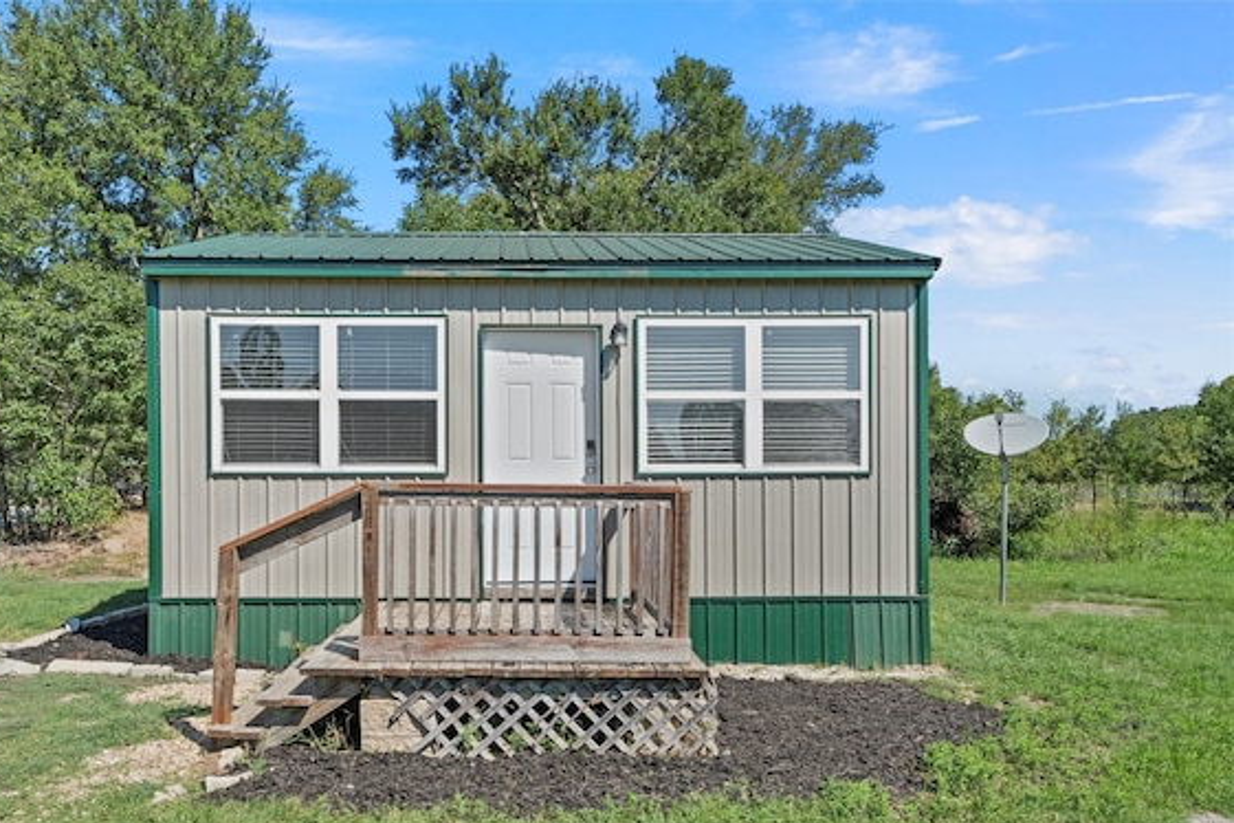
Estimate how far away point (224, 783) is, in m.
3.751
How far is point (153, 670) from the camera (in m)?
5.809
